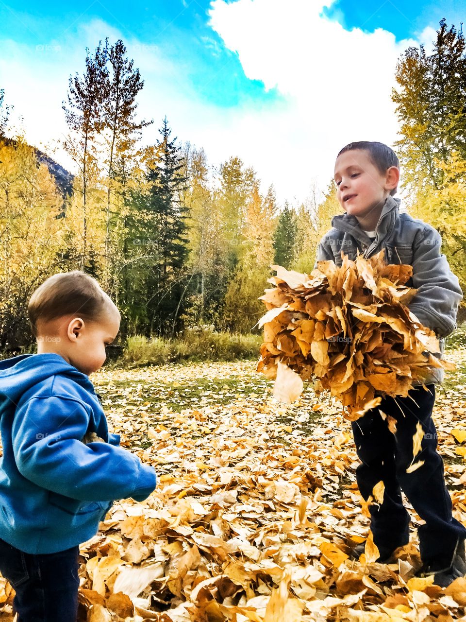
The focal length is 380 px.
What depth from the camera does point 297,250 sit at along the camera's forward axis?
15719 mm

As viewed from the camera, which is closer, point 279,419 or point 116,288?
point 279,419

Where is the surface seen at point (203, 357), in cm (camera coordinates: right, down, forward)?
(-87, 136, 1119)

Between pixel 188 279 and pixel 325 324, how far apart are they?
11.2m

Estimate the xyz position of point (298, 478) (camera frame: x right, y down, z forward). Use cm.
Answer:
(51, 129, 296)

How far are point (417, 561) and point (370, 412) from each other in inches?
28.3

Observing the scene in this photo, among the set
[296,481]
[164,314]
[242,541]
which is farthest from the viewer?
[164,314]

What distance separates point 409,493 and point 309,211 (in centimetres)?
1864

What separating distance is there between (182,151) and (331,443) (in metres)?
14.3

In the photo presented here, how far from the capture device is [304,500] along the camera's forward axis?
6.88ft

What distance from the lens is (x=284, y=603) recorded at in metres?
1.22

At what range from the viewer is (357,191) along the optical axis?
1.76m

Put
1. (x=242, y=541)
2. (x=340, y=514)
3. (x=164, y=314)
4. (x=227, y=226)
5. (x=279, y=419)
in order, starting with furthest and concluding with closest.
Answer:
(x=227, y=226) → (x=164, y=314) → (x=279, y=419) → (x=340, y=514) → (x=242, y=541)

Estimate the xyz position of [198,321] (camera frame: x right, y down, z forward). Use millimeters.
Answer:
(-1088, 342, 12062)

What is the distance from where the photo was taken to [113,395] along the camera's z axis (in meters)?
6.14

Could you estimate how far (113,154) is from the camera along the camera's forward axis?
32.6ft

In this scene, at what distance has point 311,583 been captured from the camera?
1.58 m

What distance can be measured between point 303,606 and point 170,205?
12700 mm

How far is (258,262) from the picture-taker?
45.7ft

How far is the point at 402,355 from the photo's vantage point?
1.39 metres

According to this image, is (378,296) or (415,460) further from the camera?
(415,460)

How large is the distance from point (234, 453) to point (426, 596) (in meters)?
2.32

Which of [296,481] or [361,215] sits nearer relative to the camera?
[361,215]
